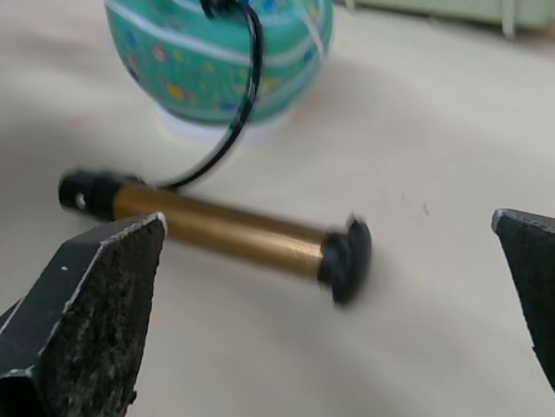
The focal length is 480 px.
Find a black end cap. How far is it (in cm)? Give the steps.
Location: (346, 249)
Opposite edges: (338, 305), (352, 218)
Apparent size = √((352 − 338)² + (305 − 218)²) = 88 px
Physical size ≈ 4.8 cm
Depth = focal length × physical size ÷ apparent size = 480 × 4.8 ÷ 88 = 26.2 cm
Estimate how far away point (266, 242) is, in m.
0.257
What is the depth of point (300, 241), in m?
0.253
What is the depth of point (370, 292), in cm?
26.2
